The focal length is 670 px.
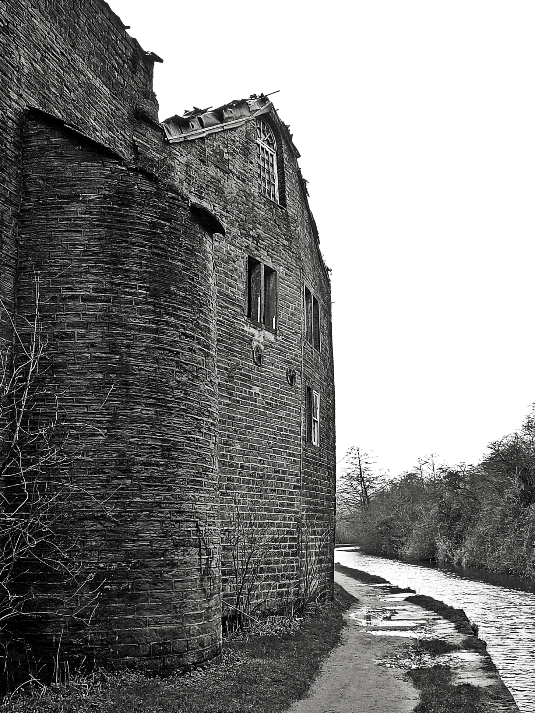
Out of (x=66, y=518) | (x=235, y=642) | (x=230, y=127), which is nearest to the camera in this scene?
(x=66, y=518)

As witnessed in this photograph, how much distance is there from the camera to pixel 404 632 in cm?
1457

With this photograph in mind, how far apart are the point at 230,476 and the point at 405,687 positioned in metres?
4.56

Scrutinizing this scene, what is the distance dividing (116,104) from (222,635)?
930 cm

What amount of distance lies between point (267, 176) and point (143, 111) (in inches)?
169

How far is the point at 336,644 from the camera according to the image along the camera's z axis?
12.5 meters

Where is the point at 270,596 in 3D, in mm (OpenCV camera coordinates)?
(48, 4650, 13013)

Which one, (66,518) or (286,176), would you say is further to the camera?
(286,176)

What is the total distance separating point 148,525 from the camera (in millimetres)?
8343

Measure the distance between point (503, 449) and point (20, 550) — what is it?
95.4 feet

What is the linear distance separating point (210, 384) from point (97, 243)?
2.57 meters

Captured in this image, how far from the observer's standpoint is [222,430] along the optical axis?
40.3 ft

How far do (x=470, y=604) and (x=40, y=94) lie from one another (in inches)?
706

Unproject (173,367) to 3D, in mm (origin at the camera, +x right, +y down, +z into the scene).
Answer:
(-1284, 150, 9154)

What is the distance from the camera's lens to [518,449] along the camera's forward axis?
31.3 meters

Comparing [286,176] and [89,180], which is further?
[286,176]

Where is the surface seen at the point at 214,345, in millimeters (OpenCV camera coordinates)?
(-802, -161, 10171)

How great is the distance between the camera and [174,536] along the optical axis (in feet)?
28.1

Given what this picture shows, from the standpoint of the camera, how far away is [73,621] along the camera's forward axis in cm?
769

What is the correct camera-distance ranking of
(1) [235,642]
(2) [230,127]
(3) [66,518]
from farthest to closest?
(2) [230,127] → (1) [235,642] → (3) [66,518]

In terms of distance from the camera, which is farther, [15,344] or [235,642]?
[235,642]

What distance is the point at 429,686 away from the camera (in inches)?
369

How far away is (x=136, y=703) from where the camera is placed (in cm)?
695
